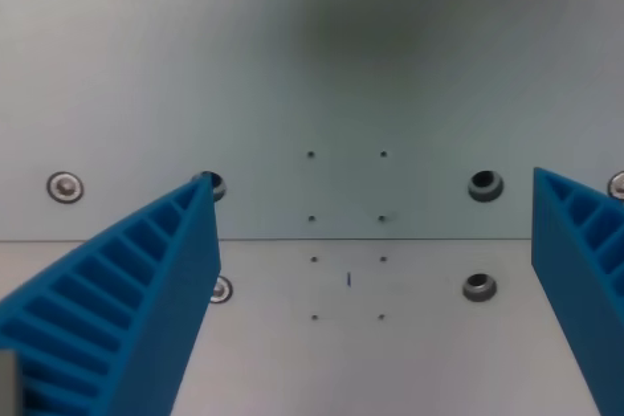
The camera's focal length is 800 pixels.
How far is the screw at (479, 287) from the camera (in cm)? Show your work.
Physical size ≈ 1.8 cm
Endpoints: (463, 287), (496, 287)
Size in the image = 496 - 463 = 33 px
Distance from the camera = focal length · physical size / size in the image = 800 · 1.8 / 33 = 43.6 cm
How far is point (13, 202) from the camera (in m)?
0.41
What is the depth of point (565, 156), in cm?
40.7
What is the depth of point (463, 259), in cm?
43.0
